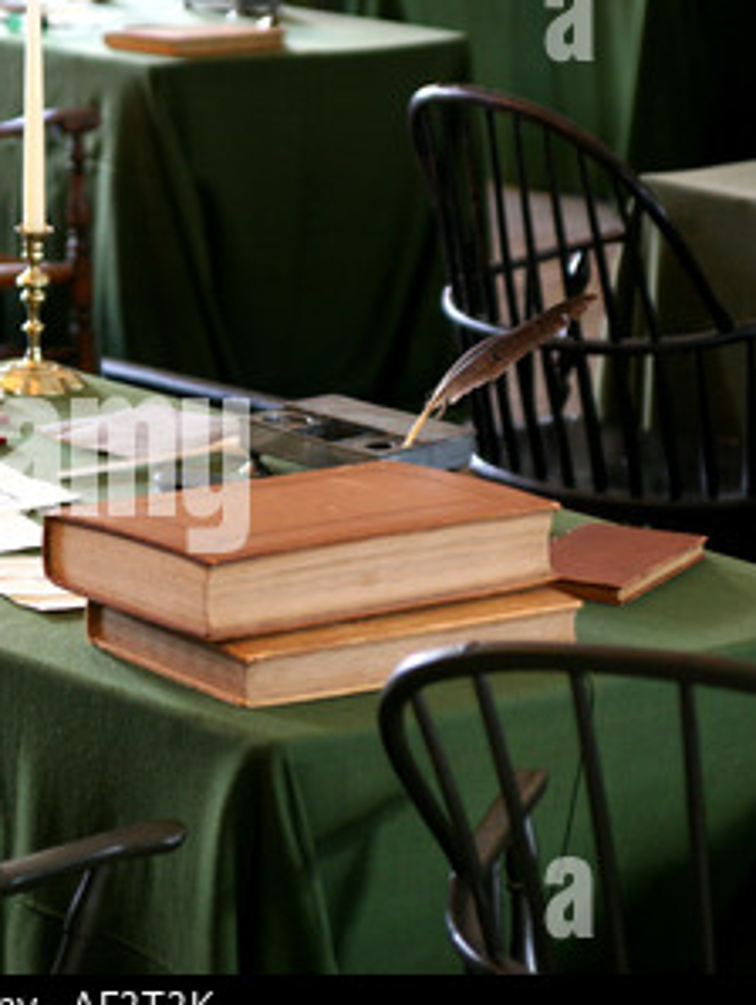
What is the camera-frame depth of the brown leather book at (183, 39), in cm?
511.7
